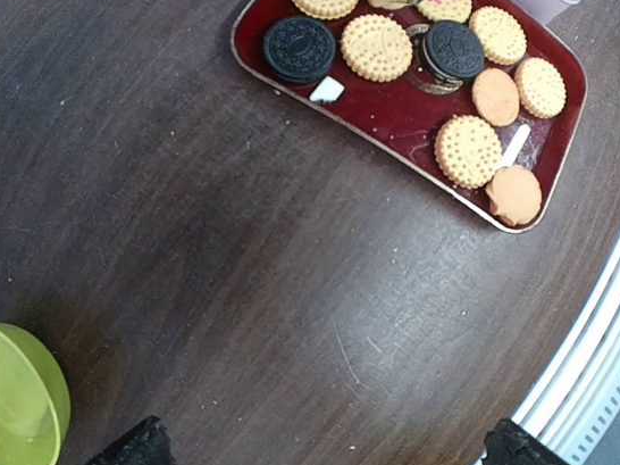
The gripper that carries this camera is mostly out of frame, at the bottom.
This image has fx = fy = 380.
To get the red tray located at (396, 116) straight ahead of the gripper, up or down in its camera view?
up
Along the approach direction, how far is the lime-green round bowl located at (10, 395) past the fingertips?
approx. 7.3 centimetres
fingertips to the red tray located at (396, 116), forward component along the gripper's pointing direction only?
approx. 18.7 centimetres
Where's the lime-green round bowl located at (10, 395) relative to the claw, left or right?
left
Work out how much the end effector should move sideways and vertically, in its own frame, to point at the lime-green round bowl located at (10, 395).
left: 23.2 centimetres, down: 9.4 centimetres
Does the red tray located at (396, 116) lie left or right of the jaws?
right
